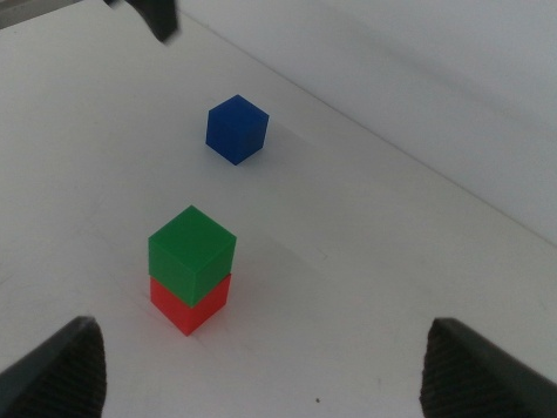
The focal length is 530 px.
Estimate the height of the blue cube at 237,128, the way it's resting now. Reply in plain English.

In this pose, the height of the blue cube at 237,128 is 5.1cm.

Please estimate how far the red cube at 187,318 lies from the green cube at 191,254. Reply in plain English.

Between the red cube at 187,318 and the green cube at 191,254, the distance is 7.9cm.

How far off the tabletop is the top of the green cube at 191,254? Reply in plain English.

Measured up from the tabletop, the highest point of the green cube at 191,254 is at 10.5cm.

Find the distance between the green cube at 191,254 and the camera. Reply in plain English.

The camera sees the green cube at 191,254 at a depth of 41.3cm.

